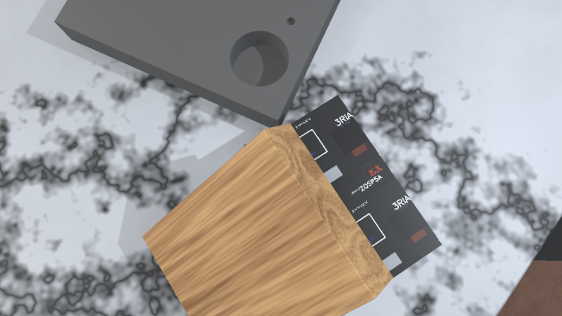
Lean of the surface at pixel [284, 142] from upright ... 38 degrees
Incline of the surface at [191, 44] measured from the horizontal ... 0 degrees
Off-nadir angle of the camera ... 11 degrees
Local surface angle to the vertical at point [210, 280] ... 52 degrees
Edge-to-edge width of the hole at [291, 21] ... 0.007 metres
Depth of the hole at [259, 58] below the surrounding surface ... 0.027 metres
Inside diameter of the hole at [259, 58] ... 0.047 metres
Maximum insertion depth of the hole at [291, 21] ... 0.006 metres
